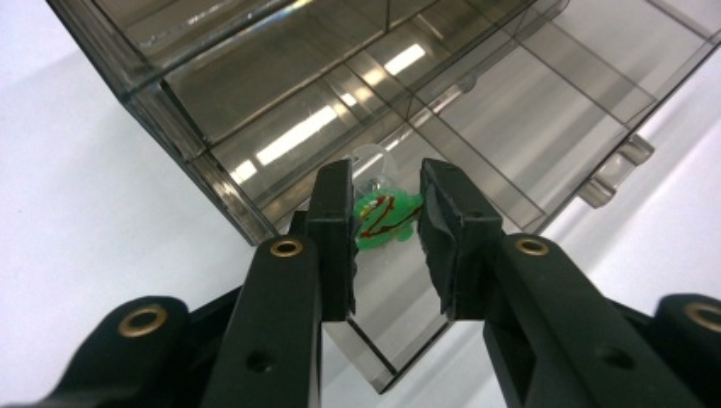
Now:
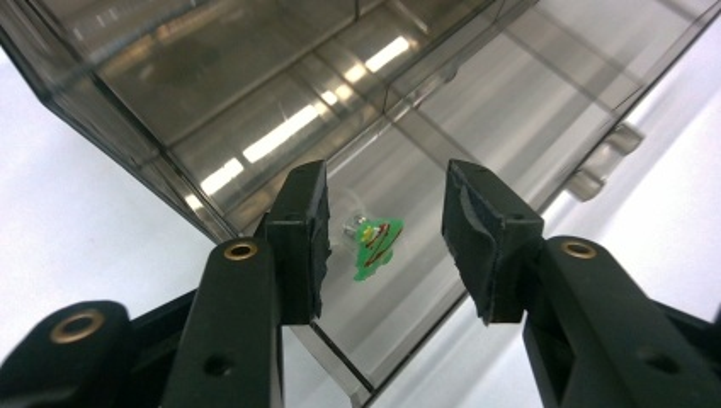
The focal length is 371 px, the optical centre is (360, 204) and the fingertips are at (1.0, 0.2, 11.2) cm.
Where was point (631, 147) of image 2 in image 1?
[642, 158]
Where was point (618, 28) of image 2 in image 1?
[632, 44]
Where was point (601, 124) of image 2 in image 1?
[613, 136]
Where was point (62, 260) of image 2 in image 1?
[100, 250]
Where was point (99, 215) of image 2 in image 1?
[132, 209]
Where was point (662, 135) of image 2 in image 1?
[674, 148]
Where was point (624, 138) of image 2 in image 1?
[636, 150]
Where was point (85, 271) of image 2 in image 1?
[121, 260]
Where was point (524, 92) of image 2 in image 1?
[540, 103]
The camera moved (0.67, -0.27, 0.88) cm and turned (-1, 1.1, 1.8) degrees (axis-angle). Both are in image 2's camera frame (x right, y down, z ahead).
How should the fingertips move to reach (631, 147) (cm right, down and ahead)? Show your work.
Match in image 1: (642, 158)
Lens distortion: small
With the camera's turn undone = (642, 158) rotated by (1, -1.1, -1.8) degrees = (630, 143)
Parallax in y = 143 - 147 = -4 px, too small to triangulate
Depth ≈ 12.9 cm
Right of the camera = (x - centre x) * depth / focal length = (631 - 360) * 12.9 / 371 = 9.4 cm
Down from the camera = (y - centre y) * depth / focal length = (147 - 204) * 12.9 / 371 = -2.0 cm
Offset = (right, down, depth) - fingertips = (9.4, -2.0, 12.9) - (1.0, 0.2, 11.2) = (8.4, -2.2, 1.7) cm
Between the fingers? no
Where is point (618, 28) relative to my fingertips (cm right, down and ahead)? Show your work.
Match in image 1: (632, 44)
Lens distortion: small
With the camera's turn undone = (632, 44) rotated by (1, -1.1, -1.8) degrees = (618, 30)
Parallax in y = 30 - 28 = 2 px, too small to triangulate
Depth ≈ 21.3 cm
Right of the camera ≈ 15.0 cm
Down from the camera ≈ -10.3 cm
Offset = (right, down, depth) - fingertips = (15.0, -10.3, 21.3) - (1.0, 0.2, 11.2) = (14.0, -10.5, 10.1) cm
Between the fingers? no
